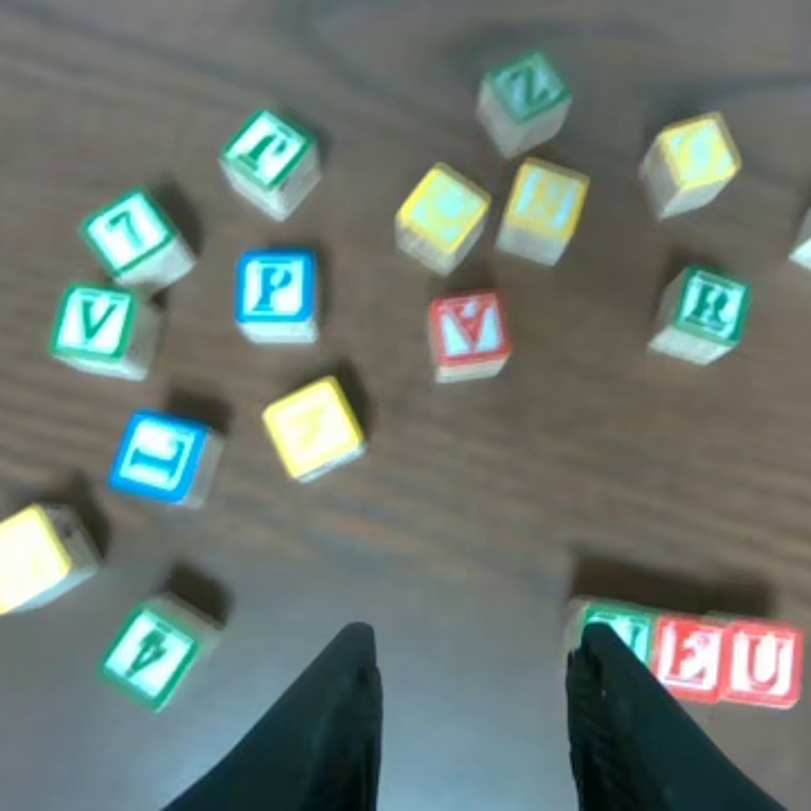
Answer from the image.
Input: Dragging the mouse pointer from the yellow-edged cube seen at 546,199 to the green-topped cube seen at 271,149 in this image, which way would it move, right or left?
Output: Left
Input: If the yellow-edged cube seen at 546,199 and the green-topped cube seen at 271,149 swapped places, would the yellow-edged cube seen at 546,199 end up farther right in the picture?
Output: No
